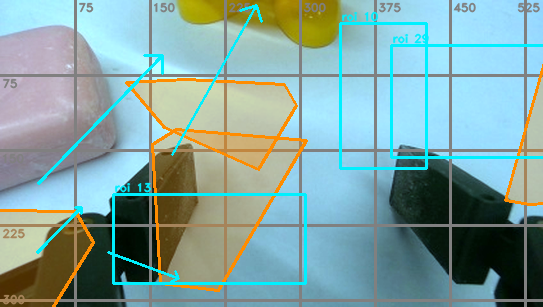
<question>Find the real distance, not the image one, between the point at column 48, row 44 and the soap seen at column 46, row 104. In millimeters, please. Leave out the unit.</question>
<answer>28</answer>
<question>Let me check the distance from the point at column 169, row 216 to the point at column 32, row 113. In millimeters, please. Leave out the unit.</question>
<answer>61</answer>
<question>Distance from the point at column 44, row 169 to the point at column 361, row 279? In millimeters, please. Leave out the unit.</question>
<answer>117</answer>
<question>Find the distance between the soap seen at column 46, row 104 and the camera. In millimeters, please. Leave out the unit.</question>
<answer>90</answer>
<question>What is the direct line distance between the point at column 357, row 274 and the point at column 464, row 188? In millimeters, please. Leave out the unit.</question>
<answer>45</answer>
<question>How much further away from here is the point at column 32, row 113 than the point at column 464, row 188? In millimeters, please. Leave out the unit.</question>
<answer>25</answer>
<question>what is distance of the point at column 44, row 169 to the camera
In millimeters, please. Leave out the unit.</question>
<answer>99</answer>
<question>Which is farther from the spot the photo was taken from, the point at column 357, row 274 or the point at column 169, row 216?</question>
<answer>point at column 357, row 274</answer>
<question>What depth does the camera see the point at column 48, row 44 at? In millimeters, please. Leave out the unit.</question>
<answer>101</answer>
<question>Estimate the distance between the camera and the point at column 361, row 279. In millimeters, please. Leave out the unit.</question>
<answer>91</answer>
